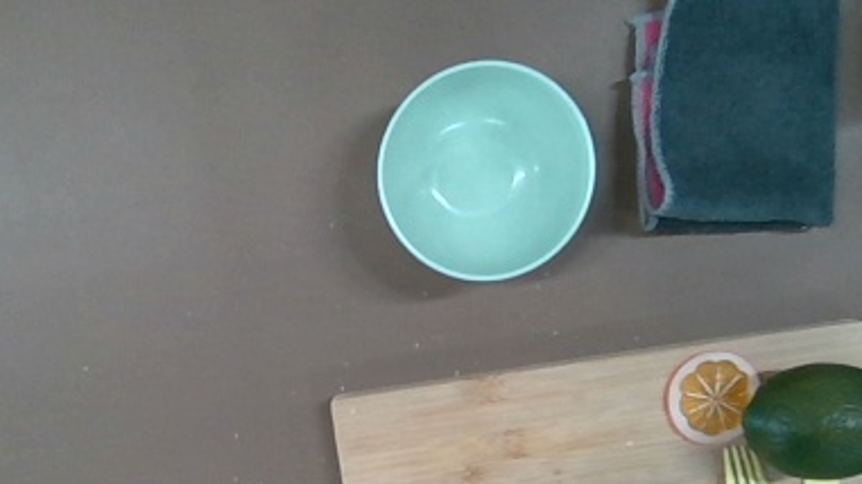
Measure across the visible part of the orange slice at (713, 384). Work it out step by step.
Physical span ≈ 5.6 cm
Edges: (692, 440), (725, 354)
Span in pixels = √((725 − 692)² + (440 − 354)²) = 92 px
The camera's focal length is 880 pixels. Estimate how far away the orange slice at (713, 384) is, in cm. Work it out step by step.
Distance = focal length × physical span ÷ span in pixels = 880 × 5.6 ÷ 92 = 53.6 cm
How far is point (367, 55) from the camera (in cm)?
53.0
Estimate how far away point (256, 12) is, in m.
0.530
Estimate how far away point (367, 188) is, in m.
0.543
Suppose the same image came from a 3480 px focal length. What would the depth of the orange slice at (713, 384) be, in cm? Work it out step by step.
Distance = focal length × physical span ÷ span in pixels = 3480 × 5.6 ÷ 92 = 211.8 cm
